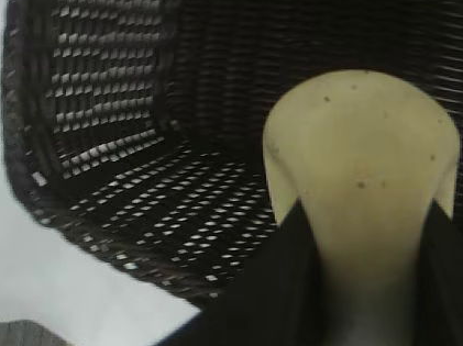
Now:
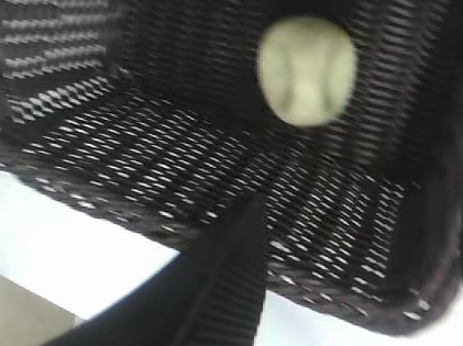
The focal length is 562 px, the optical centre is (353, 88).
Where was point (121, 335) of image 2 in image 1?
on the gripper
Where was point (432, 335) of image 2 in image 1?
out of view
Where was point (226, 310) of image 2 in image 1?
on the gripper
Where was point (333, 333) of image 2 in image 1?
out of view
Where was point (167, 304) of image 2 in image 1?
on the gripper
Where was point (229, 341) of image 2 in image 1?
on the gripper
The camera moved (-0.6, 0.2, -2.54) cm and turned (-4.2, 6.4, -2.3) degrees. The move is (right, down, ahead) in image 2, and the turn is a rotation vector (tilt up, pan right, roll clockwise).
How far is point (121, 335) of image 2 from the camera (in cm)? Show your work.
In image 1: it moves with the camera, so can't triangulate
Estimated depth ≈ 6.9 cm
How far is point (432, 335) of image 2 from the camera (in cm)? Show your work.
In image 1: out of view, so can't triangulate
Estimated depth ≈ 35.3 cm
